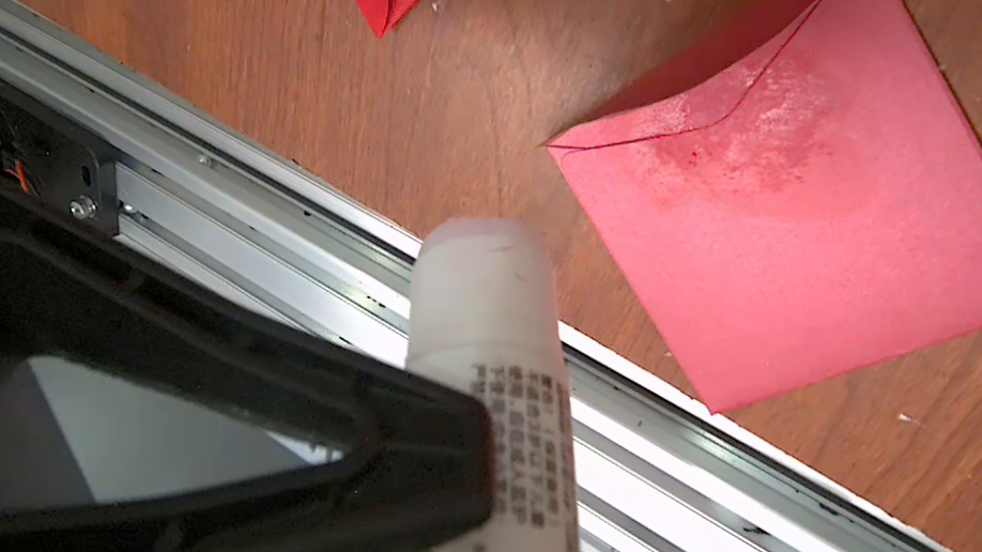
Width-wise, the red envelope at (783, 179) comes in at 104 millimetres.
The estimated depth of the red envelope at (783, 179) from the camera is 210 millimetres.
